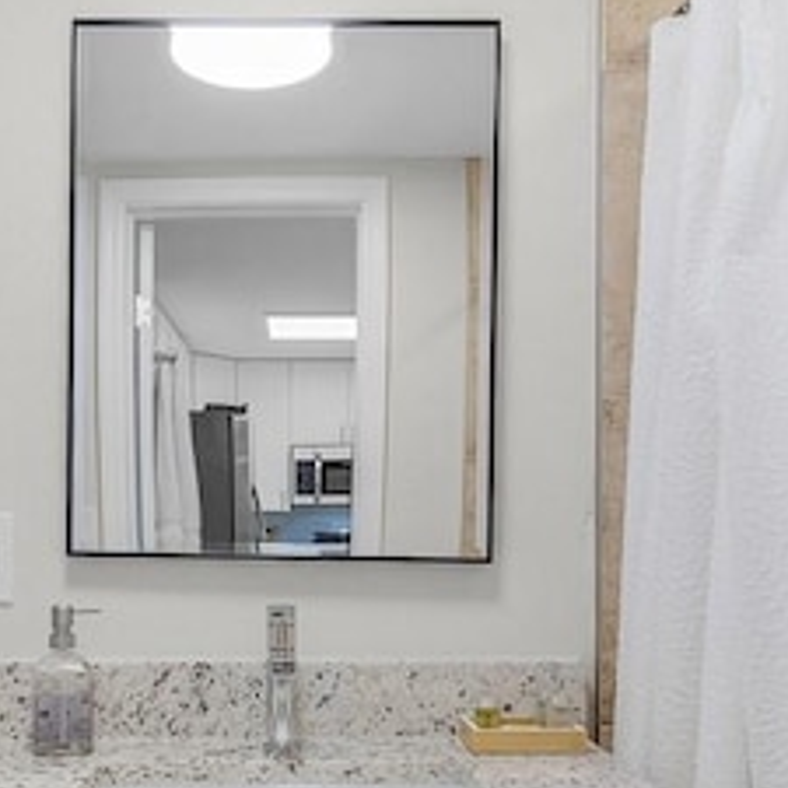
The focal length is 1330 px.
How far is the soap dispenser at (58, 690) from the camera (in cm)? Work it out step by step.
Edge pixels: (62, 604), (62, 757)
Physical size ≈ 19.5 cm
Size in the image = 757 - 604 = 153 px
Depth = focal length · physical size / size in the image = 1330 · 19.5 / 153 = 169.5 cm
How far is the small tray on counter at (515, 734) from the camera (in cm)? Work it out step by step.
Edge pixels: (457, 735), (589, 740)
Physical size ≈ 16.8 cm
Size in the image = √((589 - 457)² + (740 - 735)²) = 132 px
Depth = focal length · physical size / size in the image = 1330 · 16.8 / 132 = 169.3 cm
